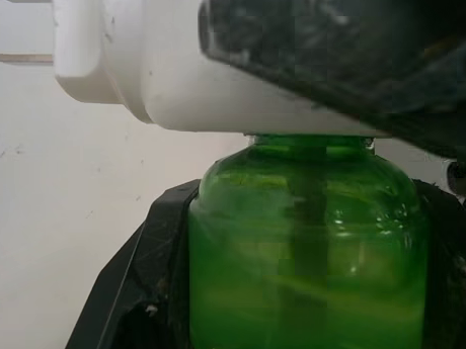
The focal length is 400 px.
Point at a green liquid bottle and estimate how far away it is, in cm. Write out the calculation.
Position in the image: (307, 293)
Edge pixels: (188, 266), (426, 266)
Apparent size = 426 − 188 = 238 px
Real size ≈ 4.0 cm
Distance = focal length × real size / apparent size = 400 × 4.0 / 238 = 6.7 cm
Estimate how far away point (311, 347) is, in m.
0.06
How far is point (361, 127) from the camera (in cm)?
5.4
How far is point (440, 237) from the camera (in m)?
0.06
